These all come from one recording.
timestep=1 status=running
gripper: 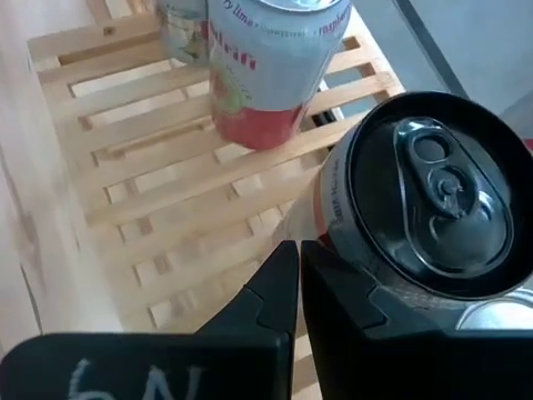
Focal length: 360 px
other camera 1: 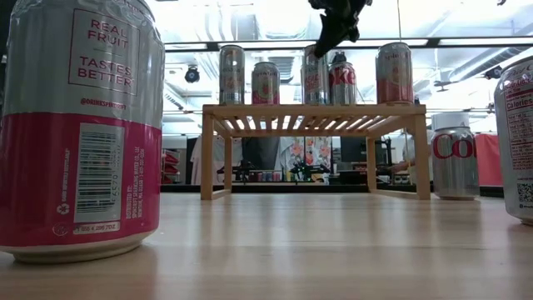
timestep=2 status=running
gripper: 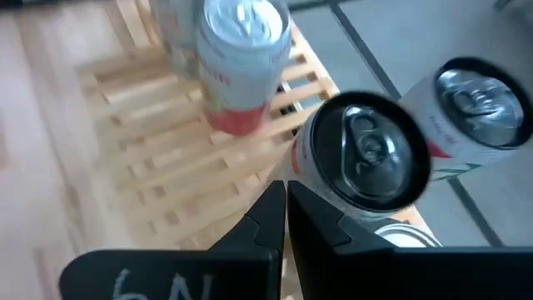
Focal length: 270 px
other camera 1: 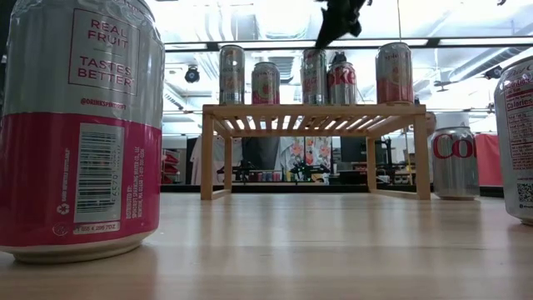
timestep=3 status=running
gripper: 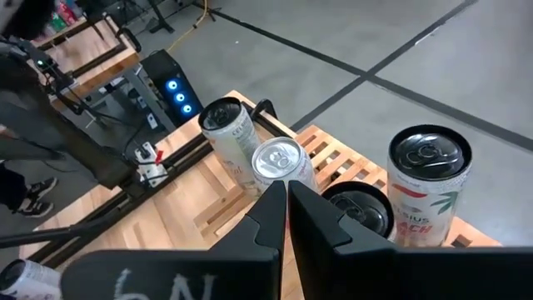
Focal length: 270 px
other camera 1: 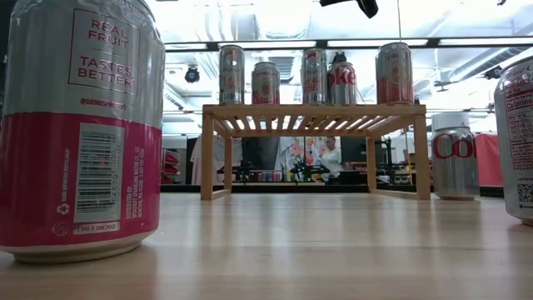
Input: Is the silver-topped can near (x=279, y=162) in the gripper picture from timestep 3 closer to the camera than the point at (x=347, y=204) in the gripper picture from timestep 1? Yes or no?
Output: No
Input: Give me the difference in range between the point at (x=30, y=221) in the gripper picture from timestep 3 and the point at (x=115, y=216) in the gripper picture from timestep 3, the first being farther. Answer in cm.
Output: Approx. 140.9 cm
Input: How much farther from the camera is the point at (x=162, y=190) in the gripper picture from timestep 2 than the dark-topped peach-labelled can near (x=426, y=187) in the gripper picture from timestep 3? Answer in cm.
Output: 4.9 cm
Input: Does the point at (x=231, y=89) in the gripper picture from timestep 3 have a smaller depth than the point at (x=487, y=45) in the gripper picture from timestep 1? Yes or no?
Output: No
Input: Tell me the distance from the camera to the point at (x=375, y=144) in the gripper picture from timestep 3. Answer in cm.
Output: Approx. 160.1 cm
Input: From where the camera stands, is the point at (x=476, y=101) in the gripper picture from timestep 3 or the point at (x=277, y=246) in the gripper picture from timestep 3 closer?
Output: The point at (x=277, y=246) in the gripper picture from timestep 3
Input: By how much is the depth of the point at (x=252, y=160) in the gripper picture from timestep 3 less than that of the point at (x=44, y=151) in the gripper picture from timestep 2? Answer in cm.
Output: 9.9 cm
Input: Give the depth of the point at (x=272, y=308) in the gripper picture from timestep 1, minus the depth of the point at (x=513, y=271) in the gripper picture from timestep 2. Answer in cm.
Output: 3.0 cm
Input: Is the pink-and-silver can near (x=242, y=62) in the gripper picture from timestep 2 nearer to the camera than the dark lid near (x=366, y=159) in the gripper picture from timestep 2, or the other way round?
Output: The dark lid
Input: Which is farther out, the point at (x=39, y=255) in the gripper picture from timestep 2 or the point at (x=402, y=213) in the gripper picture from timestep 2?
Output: The point at (x=39, y=255) in the gripper picture from timestep 2
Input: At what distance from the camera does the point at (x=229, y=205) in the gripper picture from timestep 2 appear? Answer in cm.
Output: Approx. 24.5 cm
